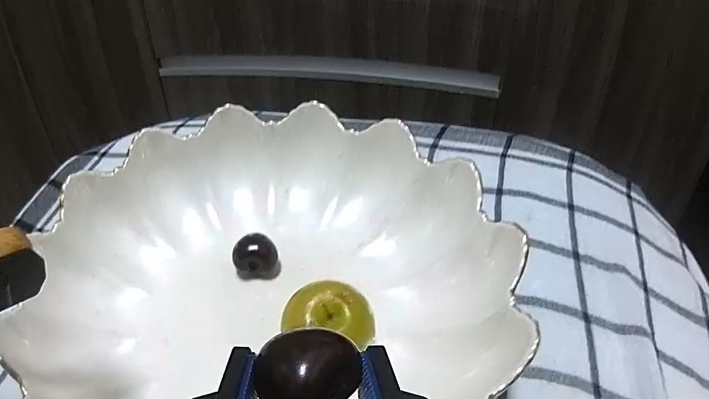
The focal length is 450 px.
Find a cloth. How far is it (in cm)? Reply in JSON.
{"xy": [591, 291], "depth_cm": 25.9}
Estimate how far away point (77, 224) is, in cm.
26.6
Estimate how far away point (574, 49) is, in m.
0.53
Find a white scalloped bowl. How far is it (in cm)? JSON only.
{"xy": [126, 248], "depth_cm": 29.0}
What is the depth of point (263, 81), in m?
0.72
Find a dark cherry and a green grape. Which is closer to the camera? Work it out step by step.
Dark cherry: pixel (255, 255), depth ~ 27.4 cm
Green grape: pixel (329, 313), depth ~ 21.2 cm
Comparison: 21.2 < 27.4
Closer to the camera: green grape
